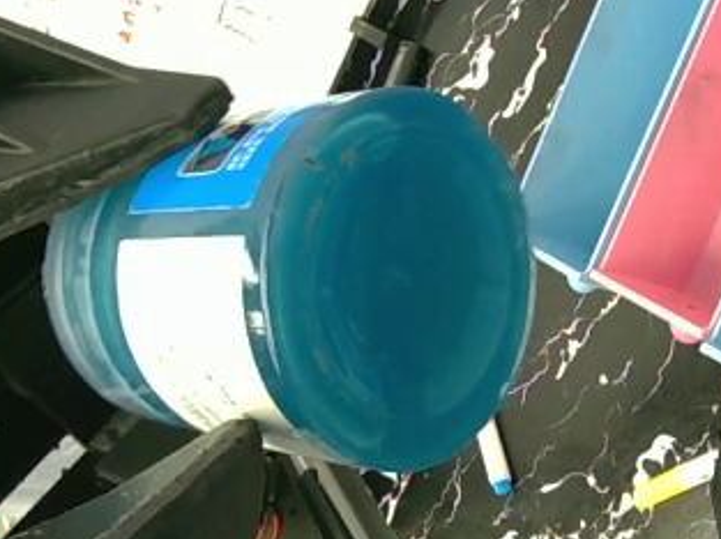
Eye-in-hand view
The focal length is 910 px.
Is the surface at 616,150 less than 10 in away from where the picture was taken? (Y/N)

N

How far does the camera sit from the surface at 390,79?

70.4 cm

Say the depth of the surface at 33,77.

20.5 cm

